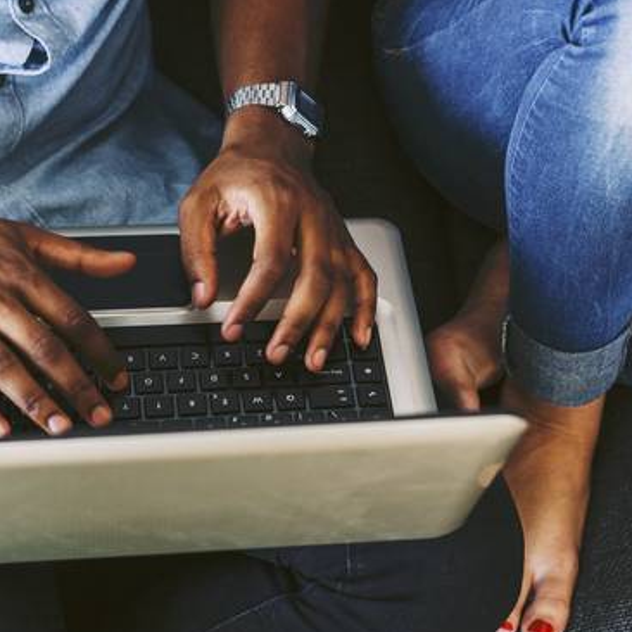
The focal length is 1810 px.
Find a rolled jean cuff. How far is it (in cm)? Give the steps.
Position in the image: (562, 366)
Endpoints: (503, 361), (622, 370)
Size in the image = sqrt((622 - 503)^2 + (370 - 361)^2) = 119 px
Real size ≈ 8.2 cm
Distance = focal length * real size / size in the image = 1810 * 8.2 / 119 = 124.7 cm
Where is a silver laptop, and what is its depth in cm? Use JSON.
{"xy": [114, 475], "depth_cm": 89.9}
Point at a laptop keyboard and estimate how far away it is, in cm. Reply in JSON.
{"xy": [149, 404], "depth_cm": 104.2}
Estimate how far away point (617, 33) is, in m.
1.134
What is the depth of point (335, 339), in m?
1.080
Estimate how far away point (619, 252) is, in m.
1.163
